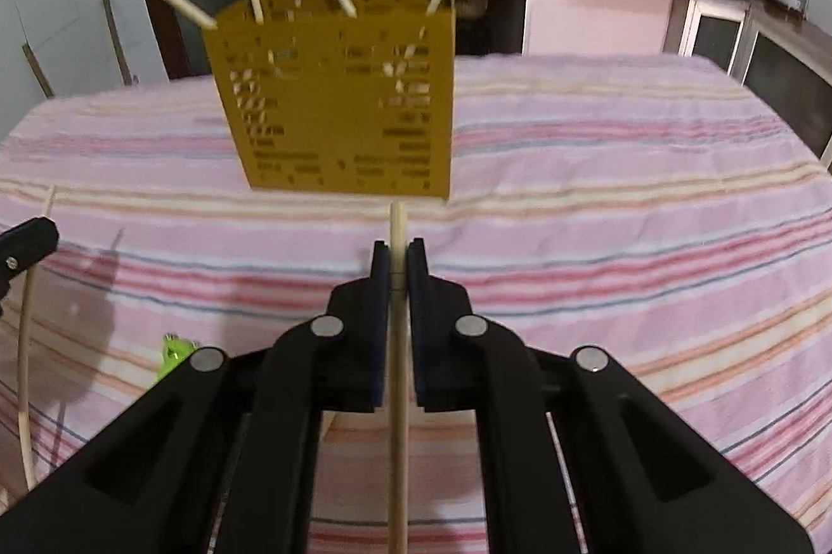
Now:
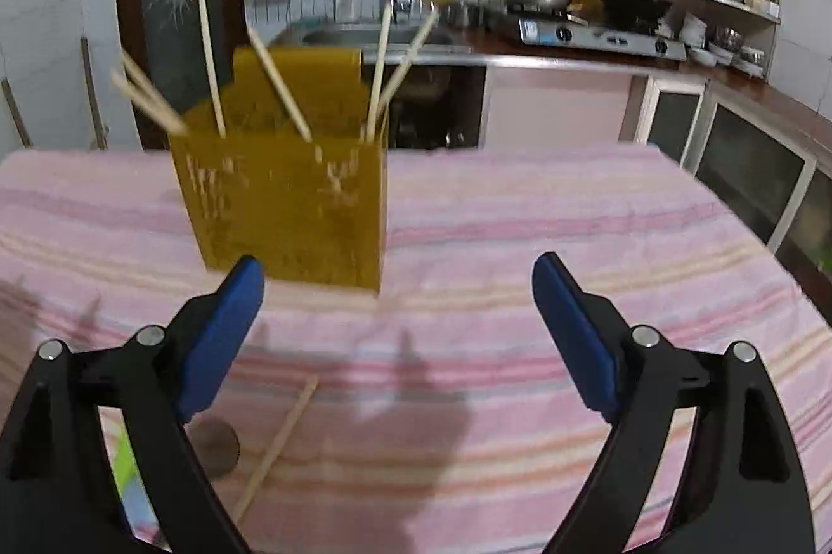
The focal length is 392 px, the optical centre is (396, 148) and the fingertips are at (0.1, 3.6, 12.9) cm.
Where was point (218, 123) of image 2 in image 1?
[256, 14]
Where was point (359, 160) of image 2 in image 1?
[428, 38]
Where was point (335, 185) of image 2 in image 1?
[399, 71]
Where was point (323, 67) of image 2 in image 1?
out of view
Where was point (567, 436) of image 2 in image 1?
[669, 353]
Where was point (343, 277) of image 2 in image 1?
[408, 182]
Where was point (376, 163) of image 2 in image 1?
[448, 40]
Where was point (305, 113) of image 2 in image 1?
[357, 4]
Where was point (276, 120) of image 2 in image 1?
[322, 14]
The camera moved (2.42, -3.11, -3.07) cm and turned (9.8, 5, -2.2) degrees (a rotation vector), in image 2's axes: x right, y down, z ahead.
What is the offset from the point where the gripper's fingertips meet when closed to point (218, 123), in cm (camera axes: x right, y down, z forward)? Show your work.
In image 1: (256, 14)
Lens distortion: too large to triangulate
Depth by eye ≈ 28.8 cm
Right of the camera ≈ -14.1 cm
Down from the camera ≈ -1.9 cm
From the fingertips = (right, down, depth) - fingertips = (-14.1, -1.9, 28.8) - (0.1, 3.6, 12.9) = (-14.2, -5.5, 15.9) cm
Would closing now pinch that exact spot? no
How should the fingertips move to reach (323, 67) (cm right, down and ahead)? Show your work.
In image 1: out of view, so can't triangulate
Depth by eye ≈ 29.2 cm
Right of the camera ≈ -5.6 cm
Down from the camera ≈ -6.2 cm
From the fingertips = (right, down, depth) - fingertips = (-5.6, -6.2, 29.2) - (0.1, 3.6, 12.9) = (-5.7, -9.8, 16.3) cm
Would closing now pinch that exact spot? no
